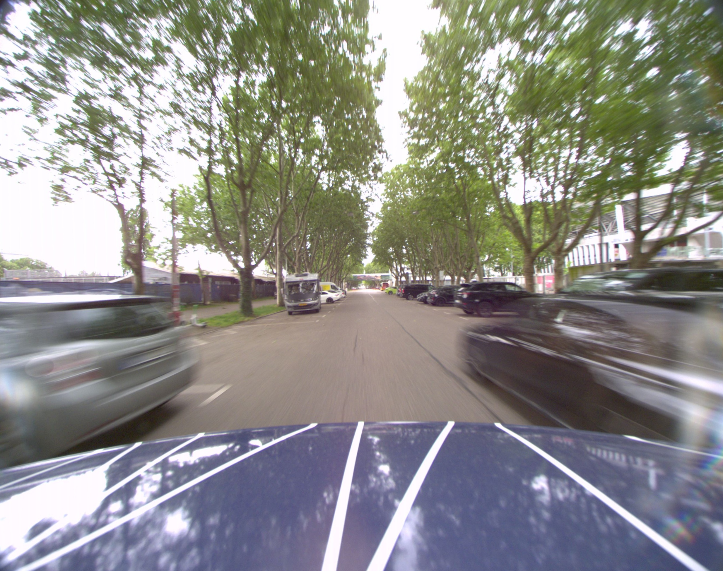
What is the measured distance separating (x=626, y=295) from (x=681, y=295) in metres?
1.25

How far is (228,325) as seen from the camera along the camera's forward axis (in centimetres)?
1372

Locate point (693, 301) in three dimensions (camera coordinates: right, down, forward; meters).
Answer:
(7.07, 0.34, 5.67)

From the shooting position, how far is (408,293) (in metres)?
30.7

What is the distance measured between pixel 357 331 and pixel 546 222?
2618 cm

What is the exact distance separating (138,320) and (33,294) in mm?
16072

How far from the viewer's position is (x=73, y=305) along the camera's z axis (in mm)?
14331

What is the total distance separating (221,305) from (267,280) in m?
28.5

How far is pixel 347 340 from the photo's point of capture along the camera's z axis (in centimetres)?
861

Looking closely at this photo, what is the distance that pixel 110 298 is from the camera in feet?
53.7

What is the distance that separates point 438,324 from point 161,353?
10.2 metres

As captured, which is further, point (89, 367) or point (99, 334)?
point (99, 334)

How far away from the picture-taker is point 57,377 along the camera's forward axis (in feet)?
7.25

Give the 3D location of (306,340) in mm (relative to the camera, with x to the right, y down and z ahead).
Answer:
(-1837, 1830, 8811)

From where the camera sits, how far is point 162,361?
3152 millimetres

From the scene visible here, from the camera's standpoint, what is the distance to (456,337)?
8598 millimetres

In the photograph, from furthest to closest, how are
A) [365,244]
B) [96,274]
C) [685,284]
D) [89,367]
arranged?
[96,274] > [365,244] > [685,284] > [89,367]

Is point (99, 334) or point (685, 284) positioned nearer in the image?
point (99, 334)

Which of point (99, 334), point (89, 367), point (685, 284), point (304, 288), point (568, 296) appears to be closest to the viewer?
point (89, 367)

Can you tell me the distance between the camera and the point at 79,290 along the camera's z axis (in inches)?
580

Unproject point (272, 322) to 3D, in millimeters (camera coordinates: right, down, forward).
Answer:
(-4939, 2055, 14825)

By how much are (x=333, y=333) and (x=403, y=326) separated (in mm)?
3001

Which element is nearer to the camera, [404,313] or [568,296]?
[568,296]
